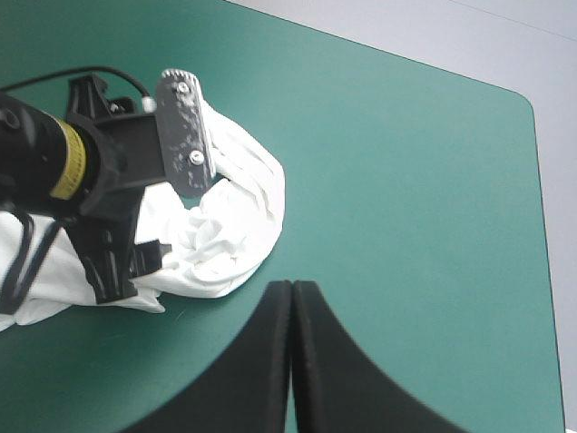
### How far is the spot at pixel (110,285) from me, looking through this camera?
approximately 31.0 centimetres

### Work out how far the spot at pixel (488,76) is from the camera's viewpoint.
approximately 72.9 centimetres

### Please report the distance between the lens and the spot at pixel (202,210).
approximately 49.7 centimetres

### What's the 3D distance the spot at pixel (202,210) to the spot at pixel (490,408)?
approximately 35.8 centimetres

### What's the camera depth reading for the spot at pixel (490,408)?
approximately 46.1 centimetres

